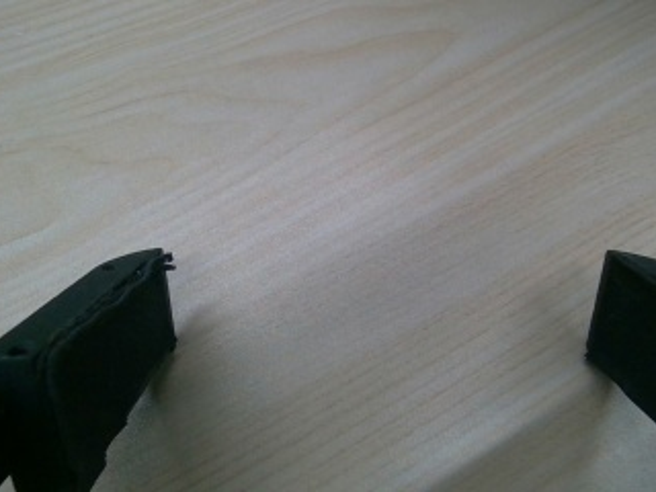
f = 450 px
What's the depth to point <482, 458>, in mm? Digits only.
90
I'm checking: point <298, 191> further than 200 mm from the camera?
No
If I'm looking through this camera, how far away is point <392, 144>, in mm? Digits only.
125
Find the distance between point <220, 331> and point <482, 458>. Use mm. Digits only.
63
What's the as-the-crow-flies distance from point <298, 191> to point <529, 380>, in mm? Digits only.
72
In this picture, how far from the camera is point <529, 380>, in mm? Digits only.
96
